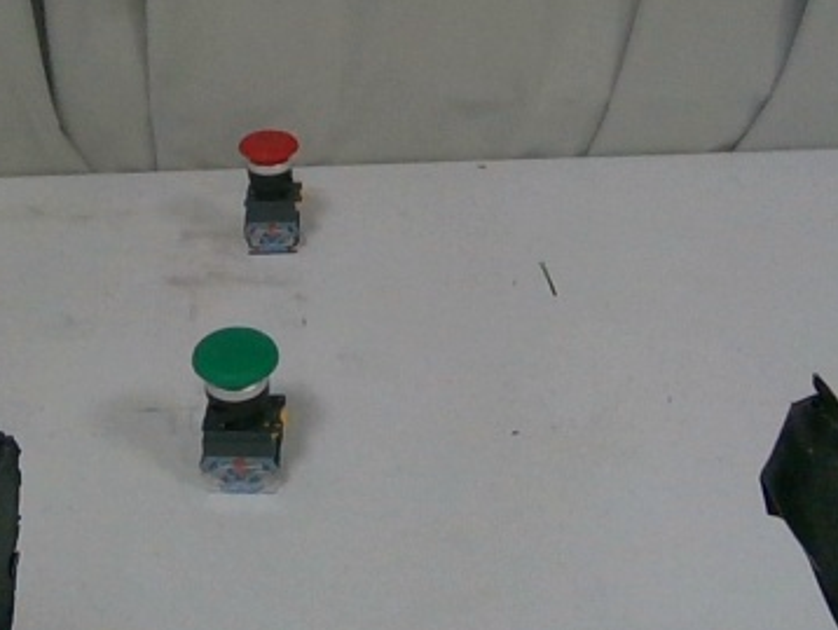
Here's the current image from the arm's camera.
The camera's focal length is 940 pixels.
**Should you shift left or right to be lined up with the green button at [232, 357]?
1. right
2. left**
2. left

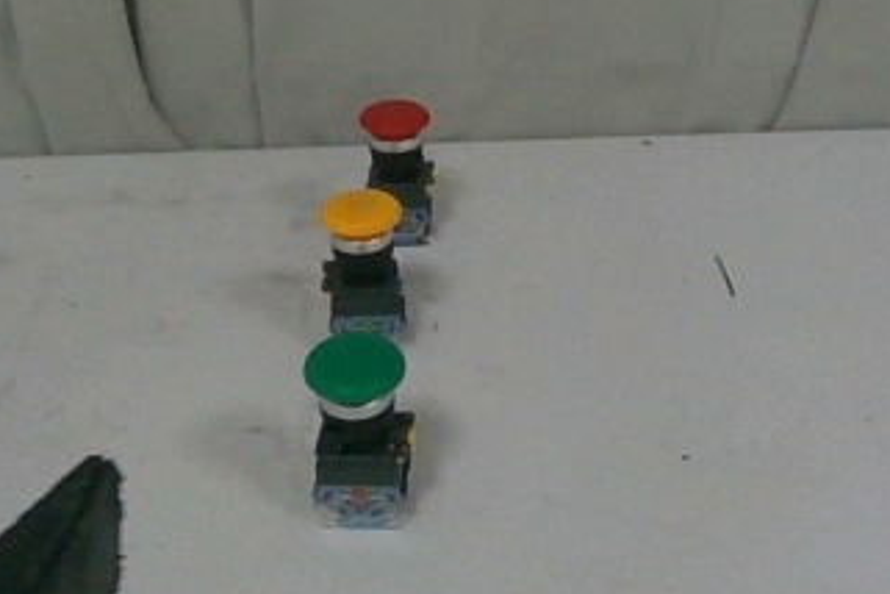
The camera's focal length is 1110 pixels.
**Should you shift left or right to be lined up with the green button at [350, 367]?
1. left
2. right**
1. left

